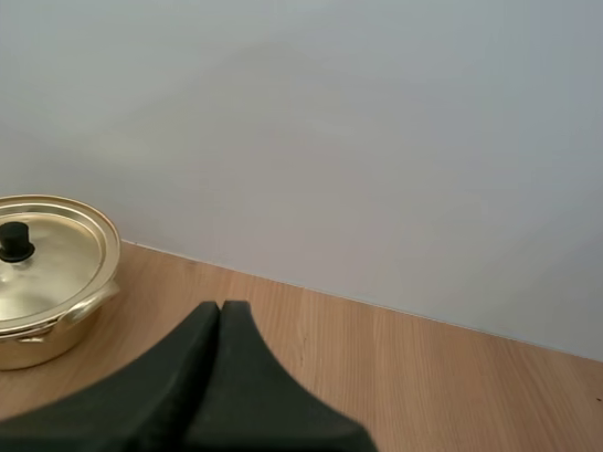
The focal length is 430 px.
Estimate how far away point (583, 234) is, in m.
0.401
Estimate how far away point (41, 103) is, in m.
0.422
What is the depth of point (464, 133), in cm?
36.8
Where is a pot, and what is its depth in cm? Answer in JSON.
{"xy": [13, 287], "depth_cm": 33.3}
